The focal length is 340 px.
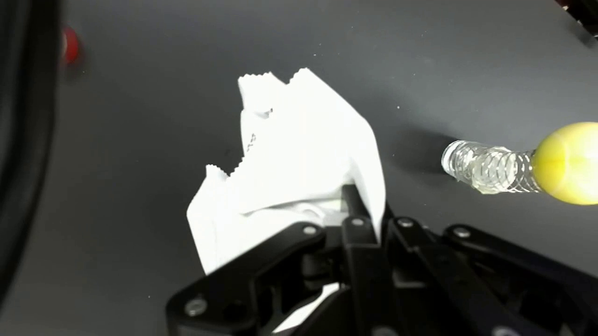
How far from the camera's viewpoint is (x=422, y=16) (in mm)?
399

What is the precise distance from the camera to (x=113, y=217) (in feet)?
1.30

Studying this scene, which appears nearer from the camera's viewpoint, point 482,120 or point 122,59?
point 122,59

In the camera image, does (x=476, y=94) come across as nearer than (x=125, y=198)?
No

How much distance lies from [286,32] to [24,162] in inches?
12.32

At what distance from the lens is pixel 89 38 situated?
347 millimetres

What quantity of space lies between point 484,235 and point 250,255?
3.21 inches

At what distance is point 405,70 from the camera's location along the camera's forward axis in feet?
1.35

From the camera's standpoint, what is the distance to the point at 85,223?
39.3cm

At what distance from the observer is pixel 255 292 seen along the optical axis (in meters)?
0.09

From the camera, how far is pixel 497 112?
0.45 metres

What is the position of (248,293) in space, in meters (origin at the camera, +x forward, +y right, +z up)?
(0.091, -0.014, -0.033)

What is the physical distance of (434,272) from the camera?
0.09 metres

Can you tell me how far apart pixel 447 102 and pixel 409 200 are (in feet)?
0.44

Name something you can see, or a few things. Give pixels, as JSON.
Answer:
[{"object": "white cloth", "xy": [304, 150]}]

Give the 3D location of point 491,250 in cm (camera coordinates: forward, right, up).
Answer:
(11.1, 6.2, -2.6)

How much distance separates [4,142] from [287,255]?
0.40 metres

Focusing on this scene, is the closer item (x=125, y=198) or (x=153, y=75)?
(x=153, y=75)
